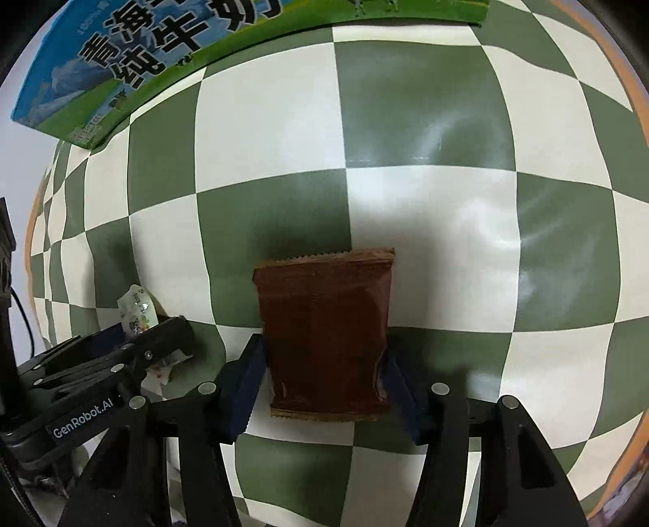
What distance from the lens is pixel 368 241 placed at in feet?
0.336

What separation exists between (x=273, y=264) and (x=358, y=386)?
0.220ft

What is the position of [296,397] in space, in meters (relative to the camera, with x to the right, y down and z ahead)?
(-0.014, 0.061, 0.113)

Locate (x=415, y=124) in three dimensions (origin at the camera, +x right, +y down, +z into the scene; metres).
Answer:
(0.037, -0.060, 0.085)

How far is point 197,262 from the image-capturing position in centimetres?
12.8

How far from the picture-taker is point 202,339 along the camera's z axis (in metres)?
0.141

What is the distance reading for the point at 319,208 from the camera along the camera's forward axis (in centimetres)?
10.4

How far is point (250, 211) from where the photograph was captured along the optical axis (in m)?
0.113

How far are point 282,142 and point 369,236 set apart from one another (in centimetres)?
5.7

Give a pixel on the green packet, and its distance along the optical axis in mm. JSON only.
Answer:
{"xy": [138, 312], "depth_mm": 140}

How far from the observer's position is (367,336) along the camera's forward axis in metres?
0.103

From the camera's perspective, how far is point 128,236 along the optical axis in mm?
140

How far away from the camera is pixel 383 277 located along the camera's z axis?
0.096 meters

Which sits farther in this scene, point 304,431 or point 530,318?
point 304,431

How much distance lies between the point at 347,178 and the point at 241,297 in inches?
3.09

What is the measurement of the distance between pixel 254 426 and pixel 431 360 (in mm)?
115

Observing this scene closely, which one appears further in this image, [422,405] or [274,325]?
[274,325]

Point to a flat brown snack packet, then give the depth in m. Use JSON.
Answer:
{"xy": [325, 333], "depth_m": 0.105}

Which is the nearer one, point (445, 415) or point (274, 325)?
point (445, 415)
